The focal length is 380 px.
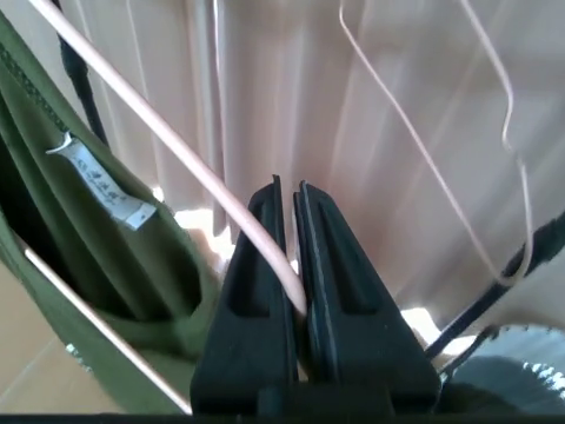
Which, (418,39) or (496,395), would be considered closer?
(418,39)

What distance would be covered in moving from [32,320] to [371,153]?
108.0cm

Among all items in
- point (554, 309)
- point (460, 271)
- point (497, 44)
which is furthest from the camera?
point (460, 271)

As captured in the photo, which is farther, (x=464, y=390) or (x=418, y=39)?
(x=464, y=390)

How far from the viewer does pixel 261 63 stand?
2.394ft

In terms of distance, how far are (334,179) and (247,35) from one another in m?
0.37

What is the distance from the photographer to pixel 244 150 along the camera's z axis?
3.011 feet

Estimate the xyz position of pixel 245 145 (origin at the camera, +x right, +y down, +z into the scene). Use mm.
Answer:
(-88, -157, 904)

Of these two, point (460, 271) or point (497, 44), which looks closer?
point (497, 44)

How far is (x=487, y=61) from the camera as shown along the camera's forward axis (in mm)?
608

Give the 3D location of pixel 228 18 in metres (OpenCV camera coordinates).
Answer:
(-0.095, -0.342, 0.671)

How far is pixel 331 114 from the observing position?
0.77 m

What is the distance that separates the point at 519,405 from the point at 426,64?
0.75m

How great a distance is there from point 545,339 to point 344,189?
505 millimetres

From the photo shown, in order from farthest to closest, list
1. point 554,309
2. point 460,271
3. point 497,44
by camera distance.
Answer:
1. point 460,271
2. point 554,309
3. point 497,44

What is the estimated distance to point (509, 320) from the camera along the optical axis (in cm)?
83.5

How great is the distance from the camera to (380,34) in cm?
62.6

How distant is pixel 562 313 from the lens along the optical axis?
758 mm

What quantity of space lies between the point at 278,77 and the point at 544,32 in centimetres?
42.0

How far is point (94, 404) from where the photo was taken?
3.246 feet

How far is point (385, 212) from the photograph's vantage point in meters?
0.93

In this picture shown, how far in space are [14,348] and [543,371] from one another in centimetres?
132.6

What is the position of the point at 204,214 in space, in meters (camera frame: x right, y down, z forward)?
(-0.253, 0.010, 1.228)
